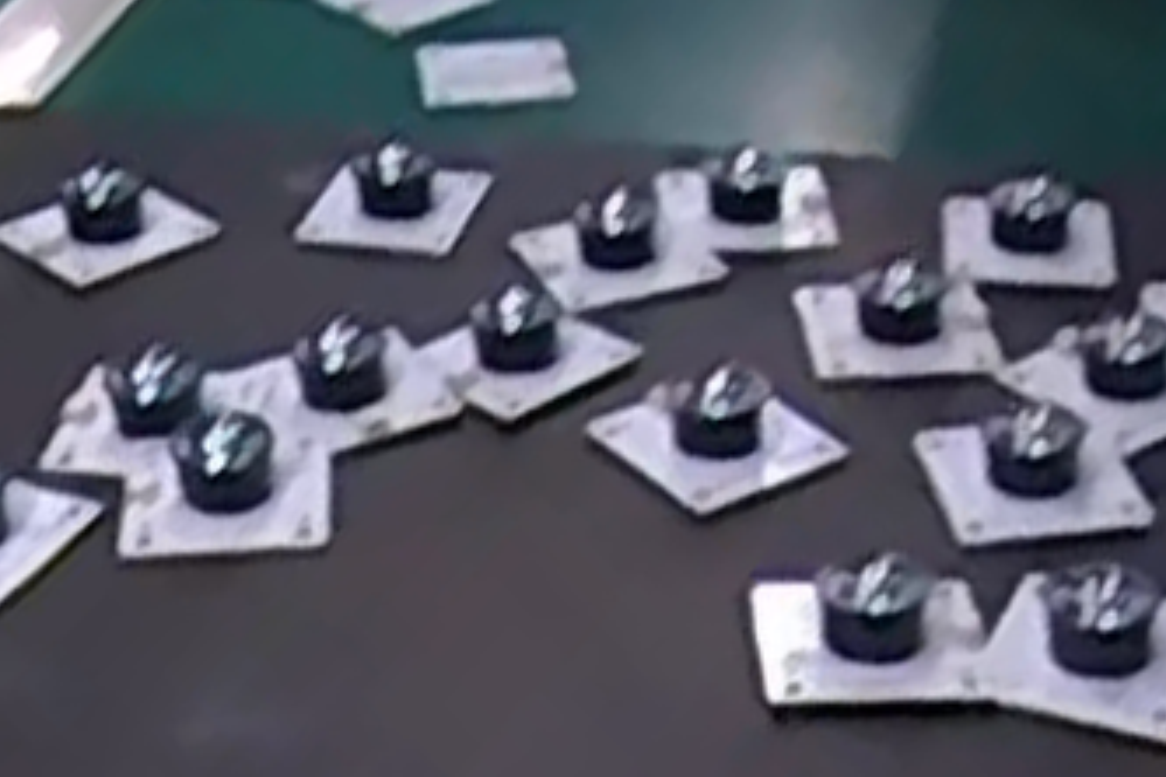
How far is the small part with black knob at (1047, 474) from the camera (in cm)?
56.7
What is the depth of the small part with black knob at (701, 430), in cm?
58.6
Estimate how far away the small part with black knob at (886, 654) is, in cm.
51.9
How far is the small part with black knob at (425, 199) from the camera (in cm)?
68.6
